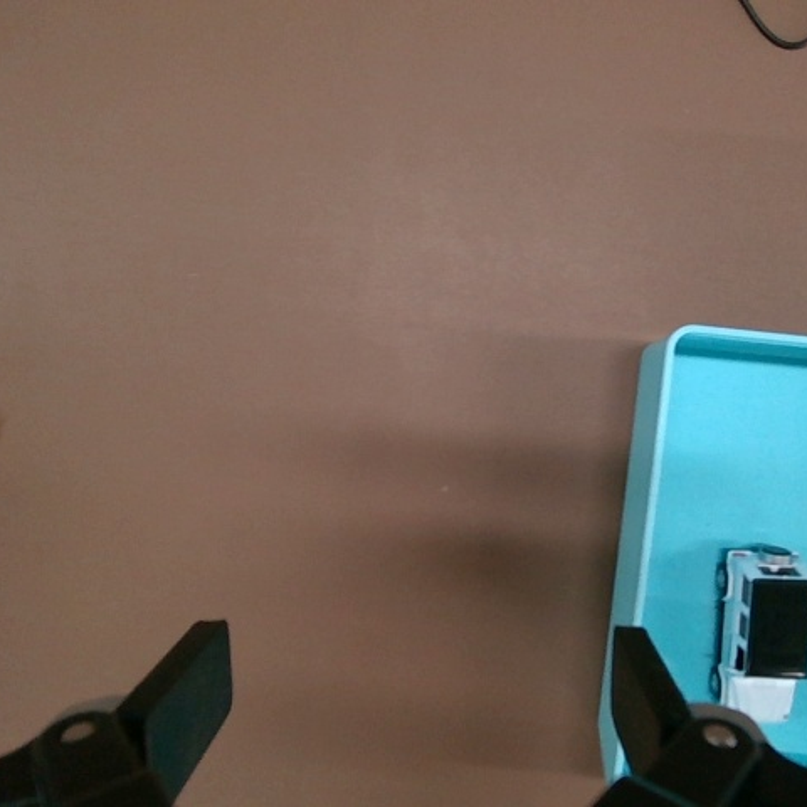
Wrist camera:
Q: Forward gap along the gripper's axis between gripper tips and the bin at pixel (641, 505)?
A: Looks like 9.8in.
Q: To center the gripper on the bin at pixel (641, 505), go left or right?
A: I'd say right.
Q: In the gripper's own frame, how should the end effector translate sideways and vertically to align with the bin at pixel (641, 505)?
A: Shift 4.8in to the right and 1.3in down.
